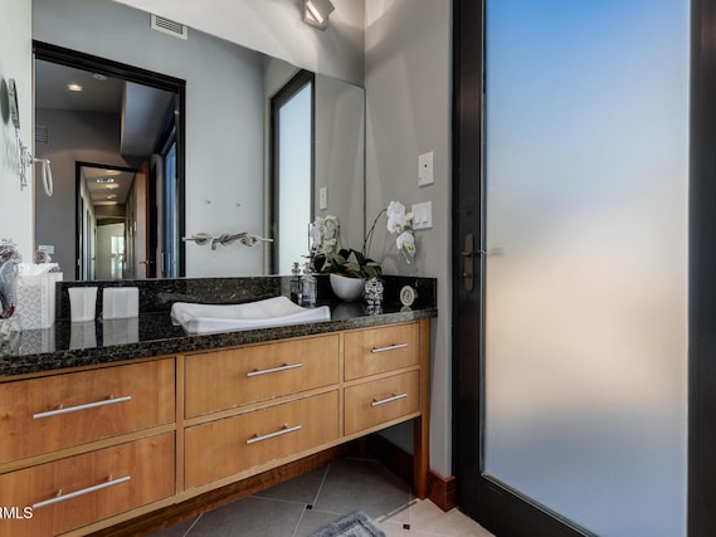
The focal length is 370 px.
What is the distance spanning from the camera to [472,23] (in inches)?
58.0

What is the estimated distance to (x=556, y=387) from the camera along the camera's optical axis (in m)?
1.24

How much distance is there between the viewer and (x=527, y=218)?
131 cm

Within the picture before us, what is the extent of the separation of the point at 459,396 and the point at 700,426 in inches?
29.5

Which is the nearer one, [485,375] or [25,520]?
[25,520]

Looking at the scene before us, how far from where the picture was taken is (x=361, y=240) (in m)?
2.01

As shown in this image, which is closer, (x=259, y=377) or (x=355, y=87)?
(x=259, y=377)

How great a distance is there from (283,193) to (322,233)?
29 centimetres

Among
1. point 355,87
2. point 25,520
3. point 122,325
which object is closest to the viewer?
point 25,520

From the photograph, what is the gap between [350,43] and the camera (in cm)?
194

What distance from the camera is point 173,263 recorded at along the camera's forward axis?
1499 millimetres

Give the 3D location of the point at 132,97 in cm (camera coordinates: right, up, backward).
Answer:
(-89, 67, -143)

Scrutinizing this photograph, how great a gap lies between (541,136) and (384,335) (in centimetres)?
89

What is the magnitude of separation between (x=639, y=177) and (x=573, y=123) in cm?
27

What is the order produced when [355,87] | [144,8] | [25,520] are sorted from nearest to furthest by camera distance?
[25,520]
[144,8]
[355,87]

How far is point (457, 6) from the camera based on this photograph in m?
1.54

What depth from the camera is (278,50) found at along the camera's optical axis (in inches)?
68.4

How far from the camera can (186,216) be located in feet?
5.07

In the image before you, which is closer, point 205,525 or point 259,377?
point 259,377

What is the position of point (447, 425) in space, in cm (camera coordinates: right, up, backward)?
(37, -66, -157)

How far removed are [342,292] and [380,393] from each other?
542 mm

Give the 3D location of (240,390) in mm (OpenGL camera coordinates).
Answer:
(-346, -360, -1081)

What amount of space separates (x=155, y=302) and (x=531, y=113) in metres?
1.56
